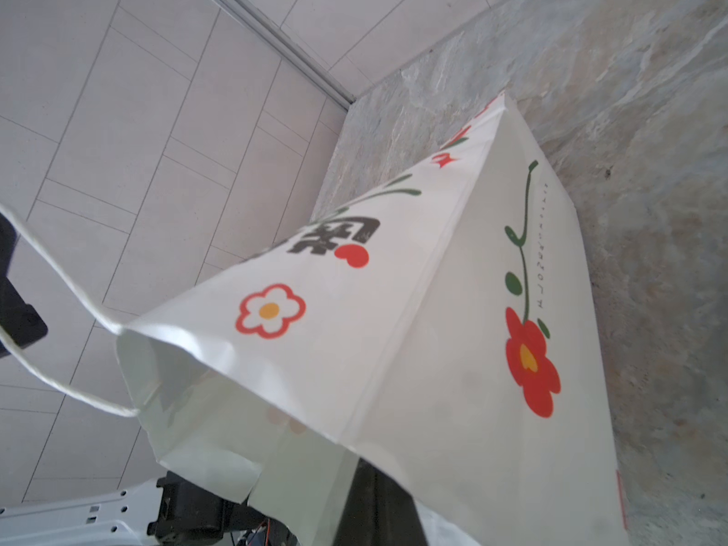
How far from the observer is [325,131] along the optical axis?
0.822 m

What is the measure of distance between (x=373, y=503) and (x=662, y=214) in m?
0.271

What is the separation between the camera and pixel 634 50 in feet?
0.889

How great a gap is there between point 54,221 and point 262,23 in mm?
538

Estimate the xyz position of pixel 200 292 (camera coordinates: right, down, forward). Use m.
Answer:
(-0.046, 0.005, 0.090)

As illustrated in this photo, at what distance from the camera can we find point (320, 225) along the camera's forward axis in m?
0.119

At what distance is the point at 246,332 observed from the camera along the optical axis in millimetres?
79

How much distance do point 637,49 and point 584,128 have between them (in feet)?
0.225

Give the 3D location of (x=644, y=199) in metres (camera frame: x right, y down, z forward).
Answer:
(0.212, -0.052, 0.225)

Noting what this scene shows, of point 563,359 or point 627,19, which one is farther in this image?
point 627,19

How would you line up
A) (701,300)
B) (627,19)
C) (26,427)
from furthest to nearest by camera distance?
(26,427), (627,19), (701,300)

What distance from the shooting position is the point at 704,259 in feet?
0.615

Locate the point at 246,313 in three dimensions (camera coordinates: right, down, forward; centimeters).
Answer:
(-3.1, 1.0, 8.3)

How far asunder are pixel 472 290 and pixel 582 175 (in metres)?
0.236

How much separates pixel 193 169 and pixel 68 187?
7.88 inches

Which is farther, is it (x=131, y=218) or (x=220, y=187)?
(x=220, y=187)

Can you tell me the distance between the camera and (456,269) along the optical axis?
0.110 meters

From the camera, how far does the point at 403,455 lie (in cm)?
7.0

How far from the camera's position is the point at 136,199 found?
25.01 inches

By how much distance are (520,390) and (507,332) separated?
2.0 centimetres

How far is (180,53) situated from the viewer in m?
0.650

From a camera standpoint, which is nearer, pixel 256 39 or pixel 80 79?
pixel 80 79

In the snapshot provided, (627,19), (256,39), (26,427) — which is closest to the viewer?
(627,19)
